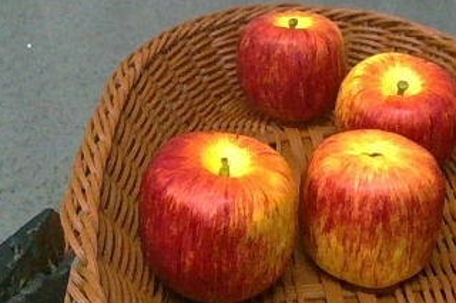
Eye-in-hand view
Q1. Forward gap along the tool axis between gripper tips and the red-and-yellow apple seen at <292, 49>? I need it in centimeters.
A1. 23.2 centimeters

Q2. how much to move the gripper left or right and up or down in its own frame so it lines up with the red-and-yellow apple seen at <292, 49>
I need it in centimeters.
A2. right: 2.3 centimeters, then down: 7.6 centimeters

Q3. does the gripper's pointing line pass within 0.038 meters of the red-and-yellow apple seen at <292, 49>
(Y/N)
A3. N

